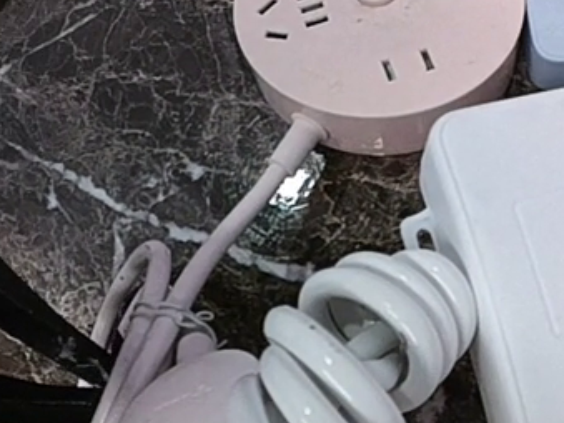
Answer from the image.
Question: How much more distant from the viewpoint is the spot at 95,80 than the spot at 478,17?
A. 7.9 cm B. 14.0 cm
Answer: A

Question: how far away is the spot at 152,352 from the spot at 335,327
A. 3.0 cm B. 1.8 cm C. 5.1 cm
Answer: C

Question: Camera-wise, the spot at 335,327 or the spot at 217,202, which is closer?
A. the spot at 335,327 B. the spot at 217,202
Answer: A

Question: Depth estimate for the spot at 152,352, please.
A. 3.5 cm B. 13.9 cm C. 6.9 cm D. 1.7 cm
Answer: B

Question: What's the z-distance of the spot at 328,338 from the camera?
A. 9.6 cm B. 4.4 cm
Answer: A

